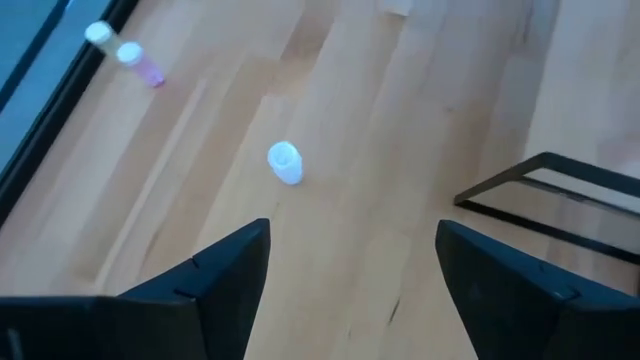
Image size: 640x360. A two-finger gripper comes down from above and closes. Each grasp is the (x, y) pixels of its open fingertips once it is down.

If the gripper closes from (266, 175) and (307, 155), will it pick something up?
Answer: Yes

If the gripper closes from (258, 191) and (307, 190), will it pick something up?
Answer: No

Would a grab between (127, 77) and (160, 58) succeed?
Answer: Yes

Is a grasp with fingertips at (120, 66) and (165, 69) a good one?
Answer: Yes

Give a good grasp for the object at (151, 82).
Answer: [[128, 79], [158, 55]]

